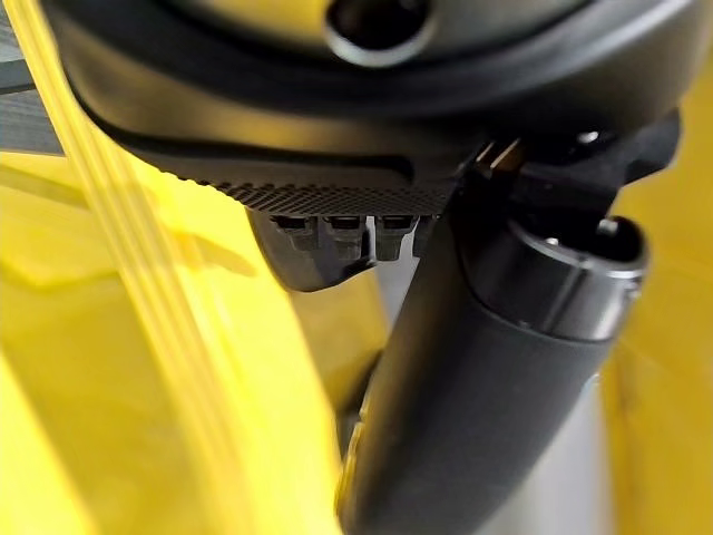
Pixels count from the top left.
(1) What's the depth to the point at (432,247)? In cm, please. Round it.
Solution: 8 centimetres
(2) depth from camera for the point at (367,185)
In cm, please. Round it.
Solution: 7 centimetres
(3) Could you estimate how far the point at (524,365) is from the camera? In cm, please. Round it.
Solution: 7 centimetres
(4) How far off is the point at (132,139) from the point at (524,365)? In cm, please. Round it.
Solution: 8 centimetres
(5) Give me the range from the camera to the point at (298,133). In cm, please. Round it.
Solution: 6 centimetres
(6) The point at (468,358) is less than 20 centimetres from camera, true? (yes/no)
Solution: yes
